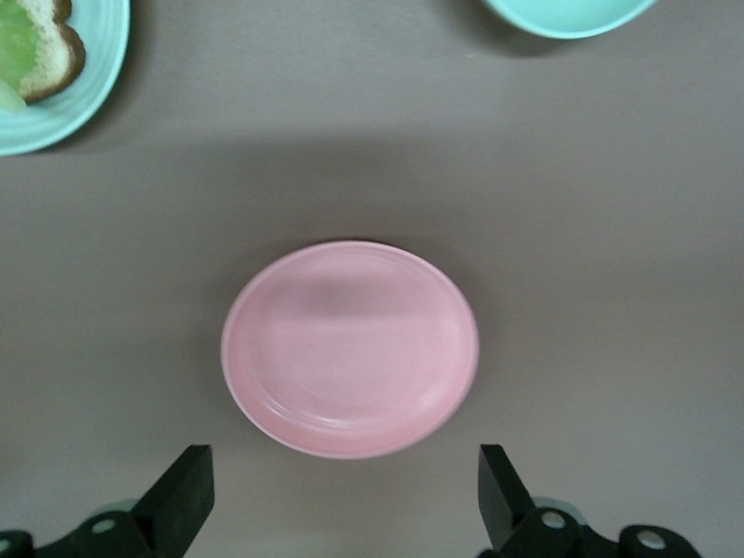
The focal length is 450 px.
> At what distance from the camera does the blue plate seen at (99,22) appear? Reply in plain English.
Its depth is about 10.4 inches.
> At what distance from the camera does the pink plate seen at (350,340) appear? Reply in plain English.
Its depth is about 14.6 inches.
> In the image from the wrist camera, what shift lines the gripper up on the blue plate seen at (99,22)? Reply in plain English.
Roughly 6.0 inches to the left and 8.2 inches up.
